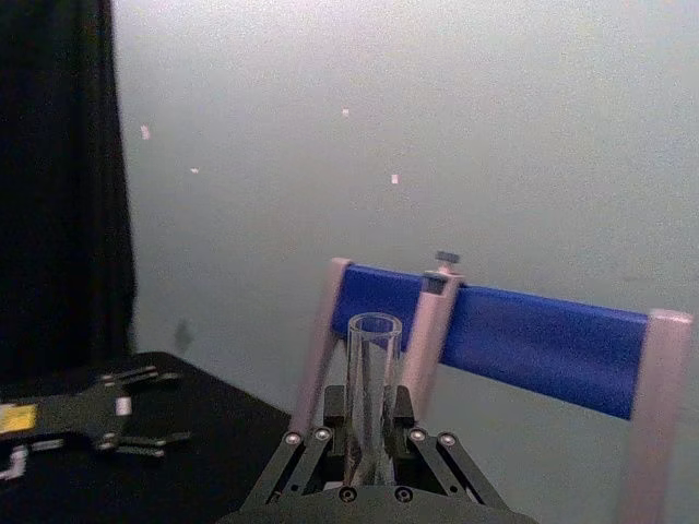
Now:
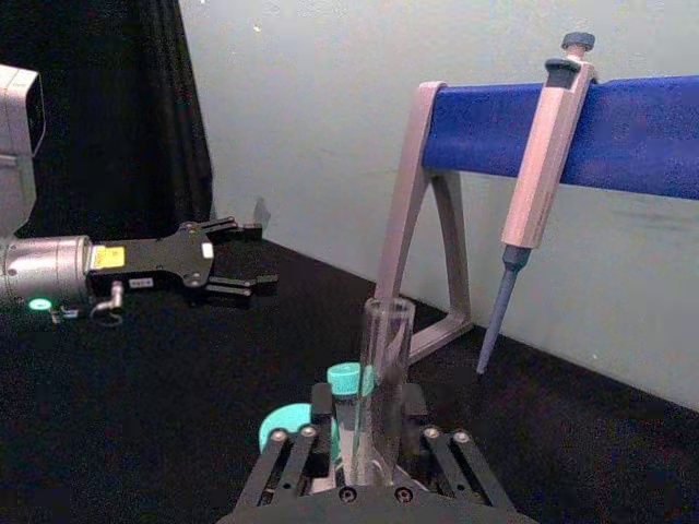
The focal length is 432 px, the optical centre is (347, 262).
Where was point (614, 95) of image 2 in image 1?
[475, 298]
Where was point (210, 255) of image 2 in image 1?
[125, 411]
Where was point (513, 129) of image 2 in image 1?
[405, 311]
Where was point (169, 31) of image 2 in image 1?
[109, 158]
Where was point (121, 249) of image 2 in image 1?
[30, 409]
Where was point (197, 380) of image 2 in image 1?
out of view
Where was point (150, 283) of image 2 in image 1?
[56, 444]
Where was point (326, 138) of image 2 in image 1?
[252, 274]
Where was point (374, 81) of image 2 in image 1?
[297, 233]
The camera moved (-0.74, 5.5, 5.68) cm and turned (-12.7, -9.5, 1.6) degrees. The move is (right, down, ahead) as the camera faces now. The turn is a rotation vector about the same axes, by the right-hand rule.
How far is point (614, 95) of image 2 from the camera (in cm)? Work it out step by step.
Same point in image 1: (475, 298)
Lens distortion: small
Without the rotation = (475, 298) rotated by (12.7, 9.5, -1.6) degrees = (559, 196)
Parallax in y = 196 - 95 = 101 px
Pixels from centre = 196 - 262 = -66 px
Depth = (focal length * move down - pixels from centre * move ahead) / parallax = (432 * 5.5 - (-66) * 5.68) / 101 = (2376 - (-374.88)) / 101 = 2750.88 / 101 = 27.2 cm
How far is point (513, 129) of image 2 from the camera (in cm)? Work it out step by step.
Same point in image 1: (405, 311)
Lens distortion: small
Without the rotation = (405, 311) rotated by (12.7, 9.5, -1.6) degrees = (481, 212)
Parallax in y = 212 - 129 = 83 px
Pixels from centre = 212 - 262 = -50 px
Depth = (focal length * move down - pixels from centre * move ahead) / parallax = (432 * 5.5 - (-50) * 5.68) / 83 = (2376 - (-284)) / 83 = 2660 / 83 = 32.0 cm
